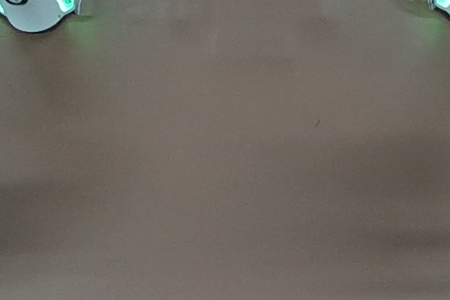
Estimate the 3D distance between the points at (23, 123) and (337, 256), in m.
0.75
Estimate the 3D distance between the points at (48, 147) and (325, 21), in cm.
70.0
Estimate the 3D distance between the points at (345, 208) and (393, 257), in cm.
13.8
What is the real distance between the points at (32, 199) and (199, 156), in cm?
36.6
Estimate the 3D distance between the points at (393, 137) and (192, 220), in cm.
47.3
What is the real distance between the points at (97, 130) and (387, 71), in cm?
67.0
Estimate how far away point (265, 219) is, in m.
1.12
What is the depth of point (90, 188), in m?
1.16
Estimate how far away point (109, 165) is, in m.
1.18
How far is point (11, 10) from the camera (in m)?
1.24
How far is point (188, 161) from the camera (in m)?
1.17
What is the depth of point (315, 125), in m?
1.19
